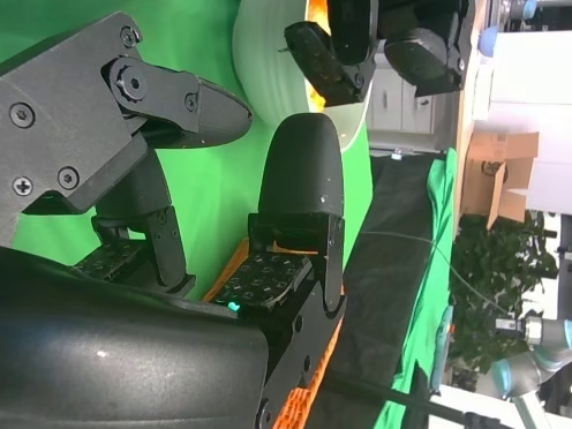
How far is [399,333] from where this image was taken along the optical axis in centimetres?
100.5

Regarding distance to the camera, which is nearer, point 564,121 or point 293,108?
point 293,108

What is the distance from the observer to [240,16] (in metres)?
0.388

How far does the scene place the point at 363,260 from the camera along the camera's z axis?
1.152 meters

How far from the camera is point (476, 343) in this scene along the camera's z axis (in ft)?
12.632

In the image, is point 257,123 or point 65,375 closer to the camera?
point 65,375

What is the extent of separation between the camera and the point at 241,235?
0.472m

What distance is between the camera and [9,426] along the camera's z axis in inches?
2.49

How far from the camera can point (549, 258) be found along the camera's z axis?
14.524 ft

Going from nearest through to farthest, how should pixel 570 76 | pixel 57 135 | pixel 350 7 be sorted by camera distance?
pixel 57 135 < pixel 350 7 < pixel 570 76

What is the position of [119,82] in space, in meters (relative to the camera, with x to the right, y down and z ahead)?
(-0.042, -0.033, 0.113)

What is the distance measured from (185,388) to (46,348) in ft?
0.099

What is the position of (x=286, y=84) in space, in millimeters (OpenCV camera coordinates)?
(0, -105, 369)

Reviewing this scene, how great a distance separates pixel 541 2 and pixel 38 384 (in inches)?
115.73

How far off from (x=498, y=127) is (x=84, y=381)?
2641 mm

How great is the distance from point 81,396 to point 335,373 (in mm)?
930

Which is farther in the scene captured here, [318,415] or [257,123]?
[318,415]

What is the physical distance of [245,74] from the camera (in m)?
0.401

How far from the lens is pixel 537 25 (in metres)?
2.484

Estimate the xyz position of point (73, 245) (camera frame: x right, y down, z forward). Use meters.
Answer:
(-0.134, 0.019, 0.277)

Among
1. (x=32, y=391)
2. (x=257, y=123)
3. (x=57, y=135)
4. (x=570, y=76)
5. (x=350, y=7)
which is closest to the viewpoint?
(x=32, y=391)

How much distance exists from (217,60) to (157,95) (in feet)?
0.960
